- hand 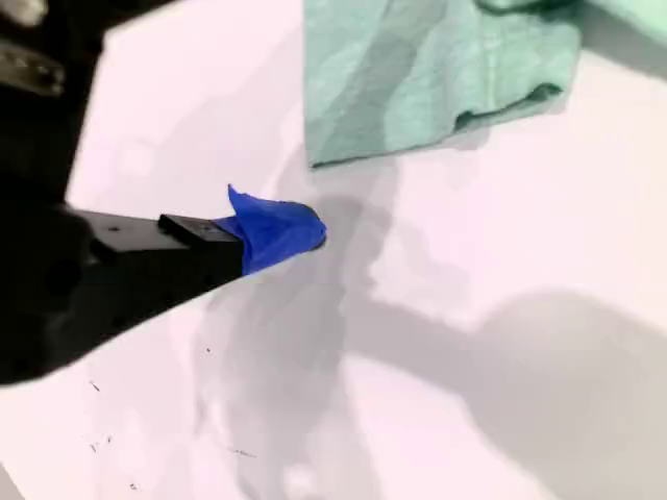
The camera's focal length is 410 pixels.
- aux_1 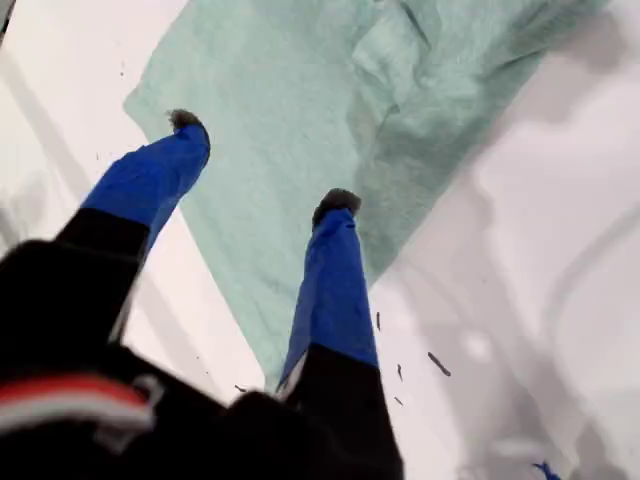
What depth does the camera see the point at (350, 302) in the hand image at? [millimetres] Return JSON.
{"answer_mm": 106}
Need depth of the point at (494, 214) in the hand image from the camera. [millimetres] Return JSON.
{"answer_mm": 86}
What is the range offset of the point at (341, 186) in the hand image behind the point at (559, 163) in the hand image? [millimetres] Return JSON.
{"answer_mm": 30}
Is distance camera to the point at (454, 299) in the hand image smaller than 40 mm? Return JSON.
{"answer": false}
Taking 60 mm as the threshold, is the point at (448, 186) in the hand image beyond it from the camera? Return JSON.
{"answer": true}
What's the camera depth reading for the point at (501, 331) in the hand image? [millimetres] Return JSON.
{"answer_mm": 84}
